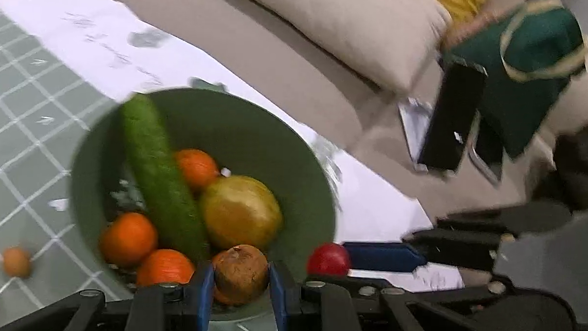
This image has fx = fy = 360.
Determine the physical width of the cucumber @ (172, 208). I'd say 33 millimetres.
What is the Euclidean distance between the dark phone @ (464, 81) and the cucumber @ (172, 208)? My estimate is 392 millimetres.
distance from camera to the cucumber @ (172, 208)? That's 262 millimetres.
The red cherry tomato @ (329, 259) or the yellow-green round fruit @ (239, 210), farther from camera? The yellow-green round fruit, I'd say.
